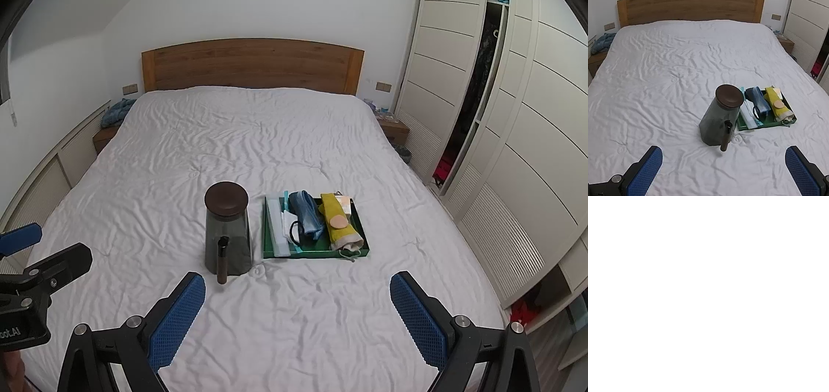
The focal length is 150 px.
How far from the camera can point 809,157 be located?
1.492 feet

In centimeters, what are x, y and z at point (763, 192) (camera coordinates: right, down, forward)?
(17.5, 30.9, 38.1)

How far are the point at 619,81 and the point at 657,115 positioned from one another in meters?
0.403

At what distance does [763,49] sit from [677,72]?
73.7cm

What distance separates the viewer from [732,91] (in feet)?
1.369

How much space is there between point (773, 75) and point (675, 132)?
0.679m

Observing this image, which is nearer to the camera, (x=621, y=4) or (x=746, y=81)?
(x=746, y=81)

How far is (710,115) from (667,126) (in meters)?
0.205

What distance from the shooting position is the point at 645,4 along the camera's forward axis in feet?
4.252

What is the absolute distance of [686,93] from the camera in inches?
27.75

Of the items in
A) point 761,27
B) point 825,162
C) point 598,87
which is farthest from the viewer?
point 761,27

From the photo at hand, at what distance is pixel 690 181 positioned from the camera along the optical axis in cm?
41.9

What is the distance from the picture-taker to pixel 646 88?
73.4 cm

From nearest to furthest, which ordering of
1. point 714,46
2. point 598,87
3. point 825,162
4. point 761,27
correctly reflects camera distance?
point 825,162, point 598,87, point 714,46, point 761,27

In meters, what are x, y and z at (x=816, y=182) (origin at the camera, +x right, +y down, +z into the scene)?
(0.062, 0.048, 0.056)

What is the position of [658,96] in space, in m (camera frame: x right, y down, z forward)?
(-0.246, -0.008, 0.693)

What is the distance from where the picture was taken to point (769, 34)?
1270 millimetres

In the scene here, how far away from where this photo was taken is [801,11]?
1325mm

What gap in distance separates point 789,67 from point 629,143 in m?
1.096

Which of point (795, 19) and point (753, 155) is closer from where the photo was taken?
point (753, 155)

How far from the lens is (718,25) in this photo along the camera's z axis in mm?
1317

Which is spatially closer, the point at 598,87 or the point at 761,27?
the point at 598,87

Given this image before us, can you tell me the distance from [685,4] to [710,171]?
5.368 ft
